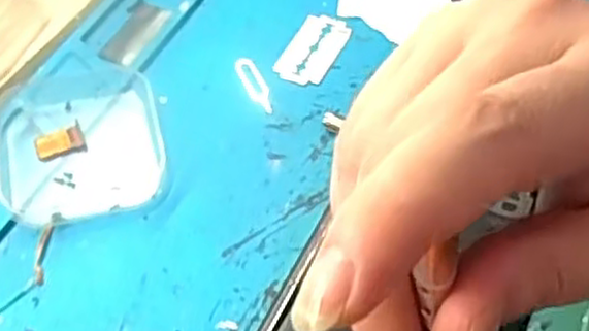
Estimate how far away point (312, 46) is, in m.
0.35
